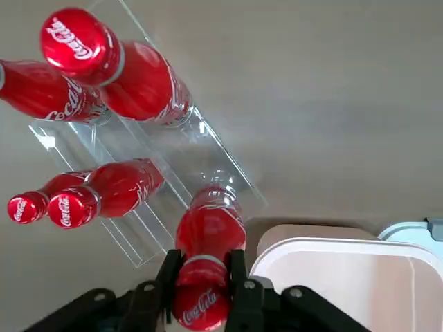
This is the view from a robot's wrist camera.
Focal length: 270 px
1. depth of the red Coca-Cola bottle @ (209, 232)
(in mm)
Close to 163 millimetres.
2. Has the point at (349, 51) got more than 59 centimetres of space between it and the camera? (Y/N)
N.
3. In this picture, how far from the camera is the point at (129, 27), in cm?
42.5 centimetres from the camera.
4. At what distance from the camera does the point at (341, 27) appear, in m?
That's 0.413 metres.
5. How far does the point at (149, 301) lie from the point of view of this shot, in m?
I'd say 0.098 metres.
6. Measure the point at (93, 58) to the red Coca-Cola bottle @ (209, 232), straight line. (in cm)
The distance is about 11.0 centimetres.
